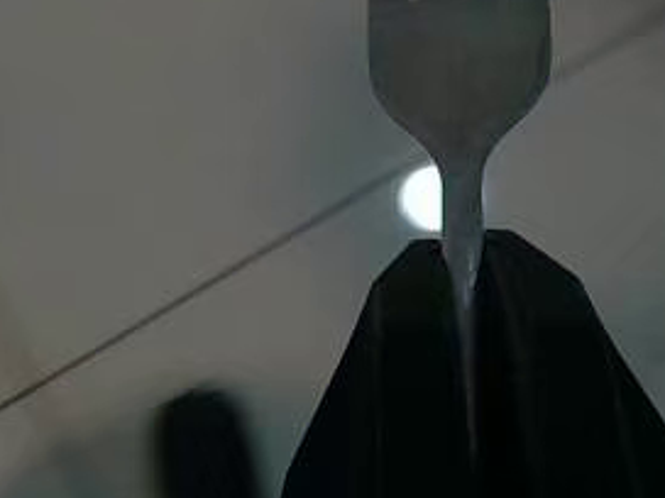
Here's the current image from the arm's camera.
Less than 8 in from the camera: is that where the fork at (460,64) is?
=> Yes.
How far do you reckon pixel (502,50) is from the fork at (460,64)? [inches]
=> 0.2 in.
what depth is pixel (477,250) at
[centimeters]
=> 9.6 cm.
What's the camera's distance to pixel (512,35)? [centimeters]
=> 11.8 cm.
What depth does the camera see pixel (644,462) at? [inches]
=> 2.9 in.
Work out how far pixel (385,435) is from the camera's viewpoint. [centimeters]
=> 7.6 cm.
